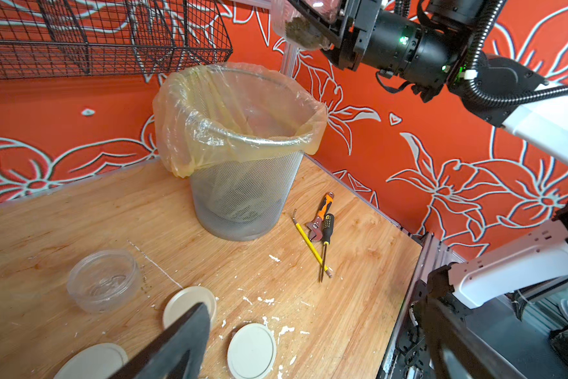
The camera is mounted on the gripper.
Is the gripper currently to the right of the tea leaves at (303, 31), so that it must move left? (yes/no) yes
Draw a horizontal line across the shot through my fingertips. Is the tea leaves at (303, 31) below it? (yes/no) no
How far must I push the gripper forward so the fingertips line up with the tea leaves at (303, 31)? 282 millimeters
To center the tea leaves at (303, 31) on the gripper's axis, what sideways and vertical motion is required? left 15 millimeters, up 130 millimeters
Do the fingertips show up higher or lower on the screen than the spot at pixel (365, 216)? lower
